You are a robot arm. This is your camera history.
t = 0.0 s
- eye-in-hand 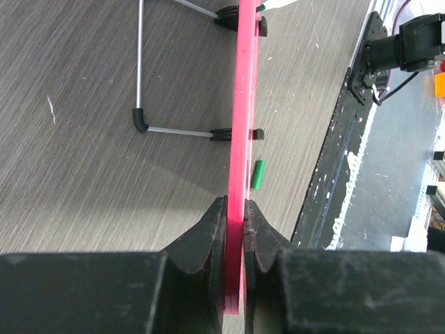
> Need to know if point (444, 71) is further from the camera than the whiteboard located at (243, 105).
yes
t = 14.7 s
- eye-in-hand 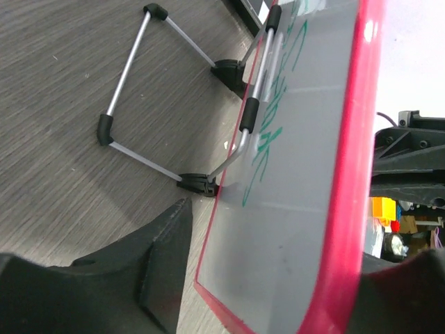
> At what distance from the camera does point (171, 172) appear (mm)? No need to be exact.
313 mm
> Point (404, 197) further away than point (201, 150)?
no
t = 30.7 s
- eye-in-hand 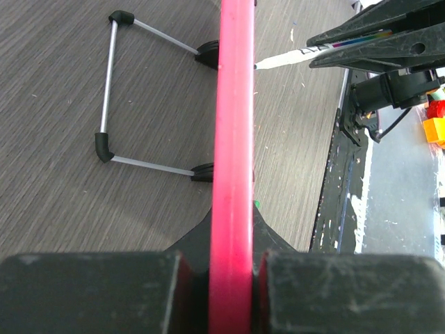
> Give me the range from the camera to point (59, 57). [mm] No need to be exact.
264 mm
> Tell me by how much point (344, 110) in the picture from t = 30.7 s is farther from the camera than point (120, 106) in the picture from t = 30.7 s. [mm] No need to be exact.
267 mm
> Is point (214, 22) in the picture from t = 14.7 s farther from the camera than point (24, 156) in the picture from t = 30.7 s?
yes
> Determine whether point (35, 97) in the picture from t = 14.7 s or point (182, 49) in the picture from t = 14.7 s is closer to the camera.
point (35, 97) in the picture from t = 14.7 s
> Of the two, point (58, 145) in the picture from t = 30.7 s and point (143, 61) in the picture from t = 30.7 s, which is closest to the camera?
point (58, 145) in the picture from t = 30.7 s
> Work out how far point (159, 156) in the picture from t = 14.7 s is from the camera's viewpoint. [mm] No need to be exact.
305 mm
